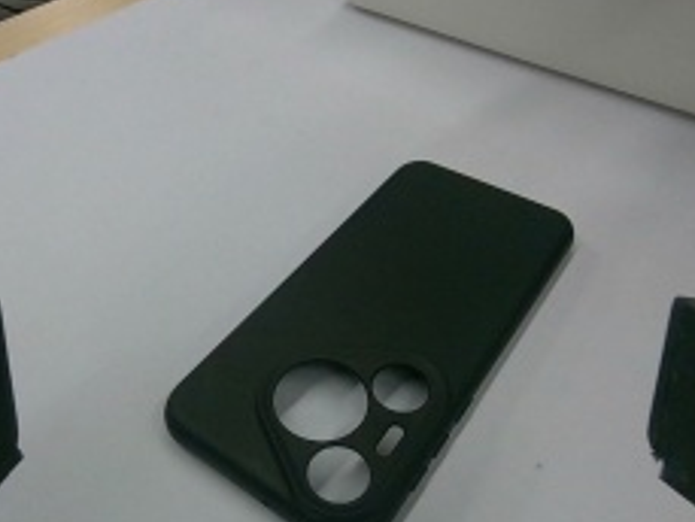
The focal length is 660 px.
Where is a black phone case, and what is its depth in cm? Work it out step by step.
Position in the image: (420, 283)
Opposite edges: (293, 277), (471, 399)
Apparent size = √((471 - 293)² + (399 - 277)²) = 216 px
Real size ≈ 7.7 cm
Distance from the camera = focal length × real size / apparent size = 660 × 7.7 / 216 = 23.5 cm
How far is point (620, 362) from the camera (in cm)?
22.6
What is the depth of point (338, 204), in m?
0.289
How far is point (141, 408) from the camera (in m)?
0.217
